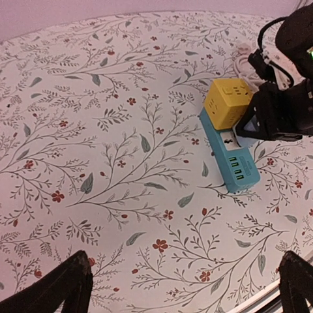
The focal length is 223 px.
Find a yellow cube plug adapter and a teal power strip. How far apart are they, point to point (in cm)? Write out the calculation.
Yellow cube plug adapter: pixel (227, 102), depth ≈ 31.5 cm
Teal power strip: pixel (237, 163), depth ≈ 33.6 cm
Gap across the image ≈ 9.3 cm
Depth gap = 33.6 - 31.5 = 2.1 cm
Distance = sqrt(gap across the image^2 + depth gap^2) = sqrt(9.3^2 + 2.1^2) = 9.5 cm
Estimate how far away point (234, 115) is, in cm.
32.7
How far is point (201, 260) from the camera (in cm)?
28.8
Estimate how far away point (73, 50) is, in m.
0.420
